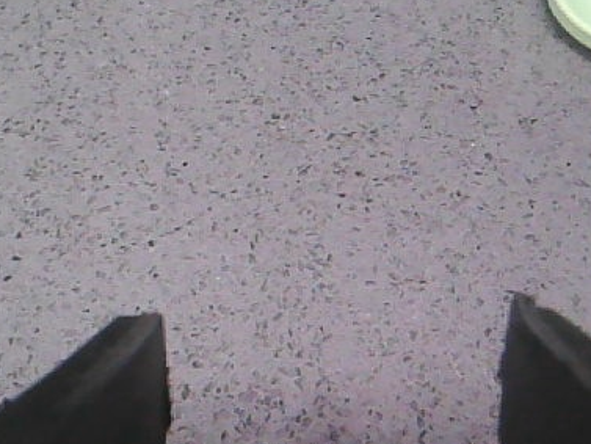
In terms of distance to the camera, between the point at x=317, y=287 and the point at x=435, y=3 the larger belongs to the point at x=435, y=3.
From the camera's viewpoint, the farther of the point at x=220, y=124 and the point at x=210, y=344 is the point at x=220, y=124.
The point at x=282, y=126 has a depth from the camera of 0.275 m.
